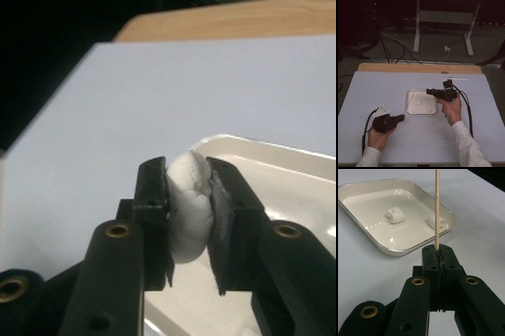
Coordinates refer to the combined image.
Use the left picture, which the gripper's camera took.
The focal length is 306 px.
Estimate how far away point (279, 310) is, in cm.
6.6
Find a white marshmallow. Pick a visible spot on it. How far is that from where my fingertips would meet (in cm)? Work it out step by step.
Where the fingertips would meet: at (179, 185), depth: about 11.2 cm
White marshmallow: at (188, 206), depth: about 9.0 cm
Forward = object depth - fingertip depth = 9.0 - 11.2 = -2.2 cm
Right of the fingertips: about 0.1 cm
Down from the fingertips: about 0.5 cm
Distance = sqrt(forward^2 + right^2 + down^2) = sqrt((-2.2)^2 + 0.1^2 + 0.5^2) = 2.3 cm
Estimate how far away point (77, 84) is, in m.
0.488
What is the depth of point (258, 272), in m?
0.076
